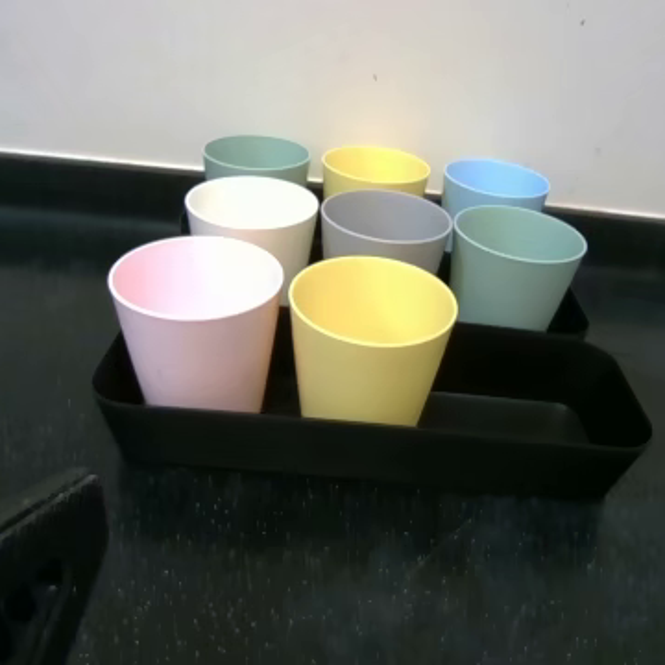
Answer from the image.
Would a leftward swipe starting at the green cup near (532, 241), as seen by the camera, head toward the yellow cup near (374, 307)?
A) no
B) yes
B
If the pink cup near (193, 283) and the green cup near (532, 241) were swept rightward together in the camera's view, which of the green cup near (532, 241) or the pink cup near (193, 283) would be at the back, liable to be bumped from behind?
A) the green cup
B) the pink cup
B
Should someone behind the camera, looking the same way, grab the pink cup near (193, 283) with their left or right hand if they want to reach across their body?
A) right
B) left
A
